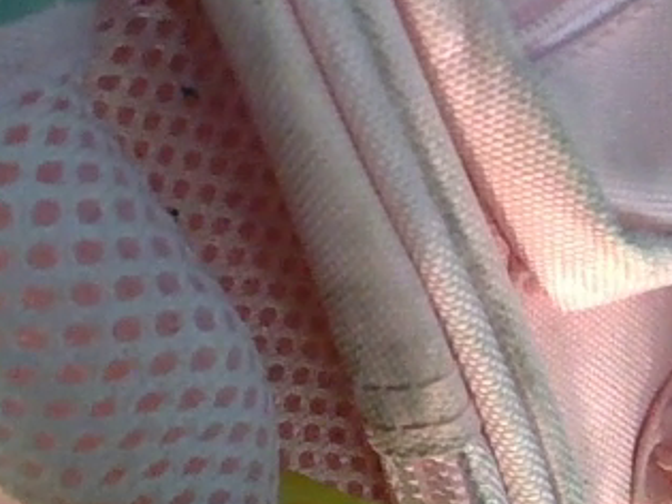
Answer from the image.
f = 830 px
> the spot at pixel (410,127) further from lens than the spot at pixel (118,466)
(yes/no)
Yes.
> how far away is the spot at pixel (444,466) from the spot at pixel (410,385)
0.011 metres.
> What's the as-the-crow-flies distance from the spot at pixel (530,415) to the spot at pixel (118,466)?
0.064 metres.
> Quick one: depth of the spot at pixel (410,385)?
0.102 metres.
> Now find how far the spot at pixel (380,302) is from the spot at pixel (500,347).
0.018 metres.
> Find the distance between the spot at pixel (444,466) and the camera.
0.105 metres.
